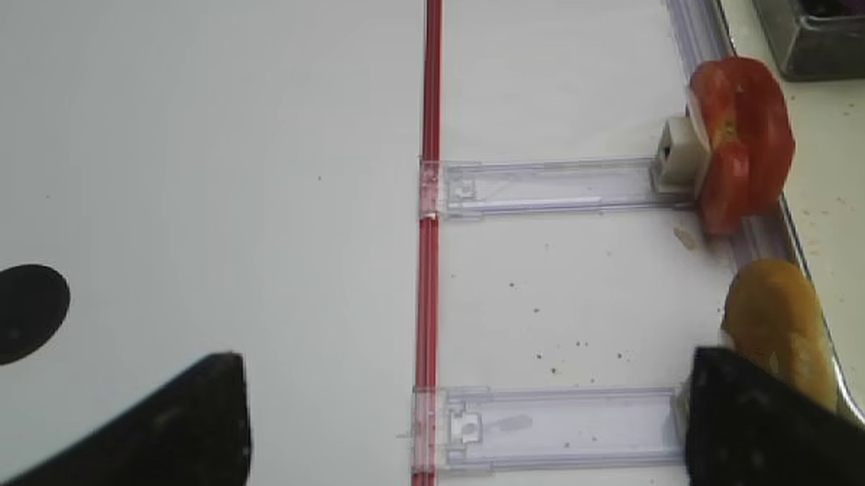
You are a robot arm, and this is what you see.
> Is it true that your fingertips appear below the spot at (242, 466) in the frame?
No.
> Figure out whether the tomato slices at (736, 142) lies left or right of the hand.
Hmm, right.
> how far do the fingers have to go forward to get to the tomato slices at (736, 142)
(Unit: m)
Roughly 0.205 metres ahead of the tips.
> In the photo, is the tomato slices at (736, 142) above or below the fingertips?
The tomato slices at (736, 142) appears above the fingertips in the photo.
